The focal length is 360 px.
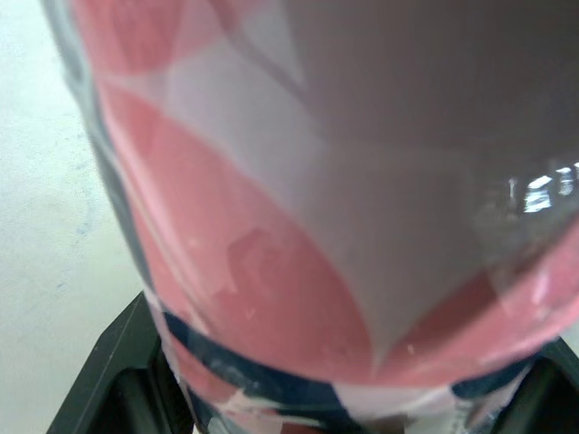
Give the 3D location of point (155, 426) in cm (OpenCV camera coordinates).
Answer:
(-2.4, 3.7, 6.3)

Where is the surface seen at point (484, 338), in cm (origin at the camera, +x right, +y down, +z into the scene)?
(3.3, 2.1, 6.1)

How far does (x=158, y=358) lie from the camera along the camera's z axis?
0.202 ft

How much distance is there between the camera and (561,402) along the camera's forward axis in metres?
0.059

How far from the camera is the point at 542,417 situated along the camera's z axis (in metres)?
0.060

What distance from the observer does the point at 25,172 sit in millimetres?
105

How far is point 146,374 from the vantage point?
60 mm

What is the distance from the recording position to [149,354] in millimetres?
61

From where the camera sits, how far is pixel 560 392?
5.8cm

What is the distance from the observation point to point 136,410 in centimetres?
6.1

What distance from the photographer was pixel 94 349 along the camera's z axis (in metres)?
0.063

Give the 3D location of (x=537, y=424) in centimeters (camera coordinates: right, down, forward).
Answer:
(4.2, 3.5, 6.1)
